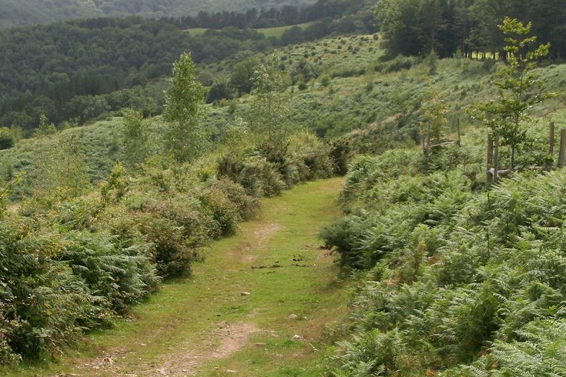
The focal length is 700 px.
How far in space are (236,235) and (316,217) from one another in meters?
5.88

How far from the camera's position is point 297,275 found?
921 inches

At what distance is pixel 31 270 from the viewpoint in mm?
14954

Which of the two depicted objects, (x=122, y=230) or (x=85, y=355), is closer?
(x=85, y=355)

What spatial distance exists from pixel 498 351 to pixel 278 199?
29.7 metres

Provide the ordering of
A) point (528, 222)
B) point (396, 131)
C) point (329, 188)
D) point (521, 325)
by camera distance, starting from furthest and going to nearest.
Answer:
point (396, 131) → point (329, 188) → point (528, 222) → point (521, 325)

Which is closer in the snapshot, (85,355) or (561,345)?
(561,345)

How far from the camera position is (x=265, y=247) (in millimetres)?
28140

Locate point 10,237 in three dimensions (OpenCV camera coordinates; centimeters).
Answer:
(-597, 107, 1463)

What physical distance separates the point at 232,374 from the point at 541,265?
6471 mm

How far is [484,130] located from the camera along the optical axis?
114 feet

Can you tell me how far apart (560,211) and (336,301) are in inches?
255

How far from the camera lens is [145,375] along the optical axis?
14.6 m

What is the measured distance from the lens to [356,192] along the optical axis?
35.1 meters

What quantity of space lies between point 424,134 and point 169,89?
17003 millimetres

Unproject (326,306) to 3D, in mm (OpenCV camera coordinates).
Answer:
(1125, 3228, 19234)

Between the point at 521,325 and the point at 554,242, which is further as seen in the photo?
the point at 554,242

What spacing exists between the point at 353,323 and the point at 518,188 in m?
5.27

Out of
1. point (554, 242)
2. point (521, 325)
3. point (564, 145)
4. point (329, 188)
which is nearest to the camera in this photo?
point (521, 325)

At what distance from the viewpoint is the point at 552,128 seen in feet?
75.0

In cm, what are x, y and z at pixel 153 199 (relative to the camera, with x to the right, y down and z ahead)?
(-482, 42, 2552)

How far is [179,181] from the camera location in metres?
31.3

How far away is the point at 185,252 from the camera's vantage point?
75.9 feet
